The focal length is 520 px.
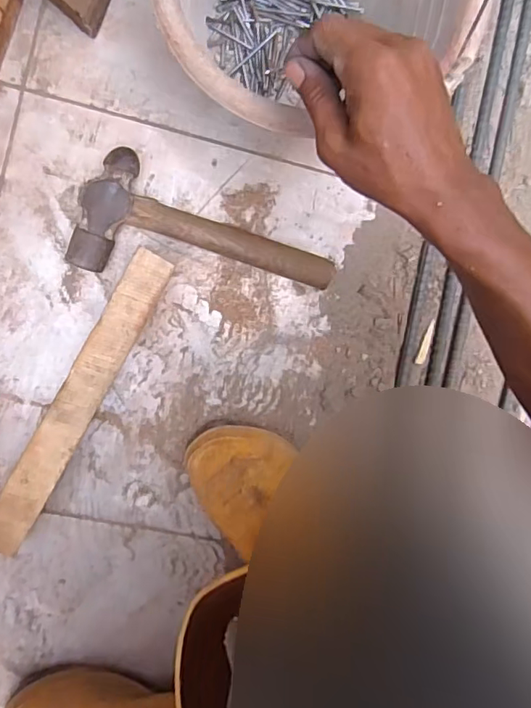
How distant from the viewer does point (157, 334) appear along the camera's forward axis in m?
0.522

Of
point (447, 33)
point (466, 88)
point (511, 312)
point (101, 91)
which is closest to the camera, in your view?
point (511, 312)

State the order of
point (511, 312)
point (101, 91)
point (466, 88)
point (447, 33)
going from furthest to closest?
1. point (466, 88)
2. point (101, 91)
3. point (447, 33)
4. point (511, 312)

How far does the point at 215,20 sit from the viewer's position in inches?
18.08

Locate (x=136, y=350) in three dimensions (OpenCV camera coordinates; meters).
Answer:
(-0.131, -0.007, 0.521)

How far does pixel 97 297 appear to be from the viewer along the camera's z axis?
0.502m

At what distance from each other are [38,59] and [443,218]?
0.413 meters

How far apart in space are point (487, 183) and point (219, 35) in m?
0.326

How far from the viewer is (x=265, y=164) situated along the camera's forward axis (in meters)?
0.507

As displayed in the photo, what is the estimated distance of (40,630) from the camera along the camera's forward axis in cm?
56.0

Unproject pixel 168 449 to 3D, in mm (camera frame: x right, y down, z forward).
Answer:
(-101, 94, 548)

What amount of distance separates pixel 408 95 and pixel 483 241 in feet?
0.284

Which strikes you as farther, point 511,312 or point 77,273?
point 77,273

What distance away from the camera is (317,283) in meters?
0.525

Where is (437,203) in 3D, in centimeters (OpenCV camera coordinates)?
(9.1, -8.1, 27.4)

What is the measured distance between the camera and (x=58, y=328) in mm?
502

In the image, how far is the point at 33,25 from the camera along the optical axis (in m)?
0.440

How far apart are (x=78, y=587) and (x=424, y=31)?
0.612m

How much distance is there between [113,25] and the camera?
17.87 inches

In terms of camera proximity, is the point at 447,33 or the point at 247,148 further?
the point at 247,148

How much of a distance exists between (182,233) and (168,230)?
1.3cm

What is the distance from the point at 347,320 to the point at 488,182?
0.282 meters

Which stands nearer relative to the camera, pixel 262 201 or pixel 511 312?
pixel 511 312
